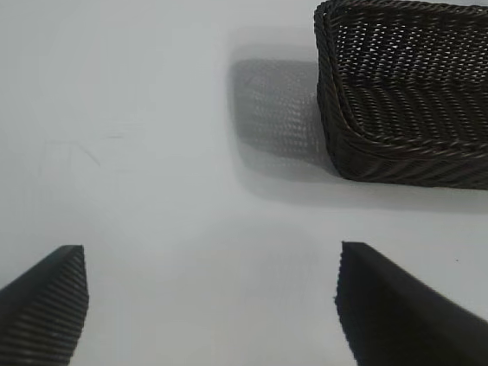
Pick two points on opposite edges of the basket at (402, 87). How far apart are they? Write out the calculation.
Real span ≈ 19.3 cm
Edge pixels: (401, 1), (401, 183)
Span in pixels = 183 - 1 = 182 px
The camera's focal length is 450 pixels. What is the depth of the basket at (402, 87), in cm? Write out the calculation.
Distance = focal length × real span / span in pixels = 450 × 19.3 / 182 = 47.7 cm
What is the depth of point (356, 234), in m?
0.41
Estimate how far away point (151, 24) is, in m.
0.57
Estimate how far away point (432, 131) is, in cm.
47.0
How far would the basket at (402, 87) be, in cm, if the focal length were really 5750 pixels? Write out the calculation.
Distance = focal length × real span / span in pixels = 5750 × 19.3 / 182 = 609.8 cm
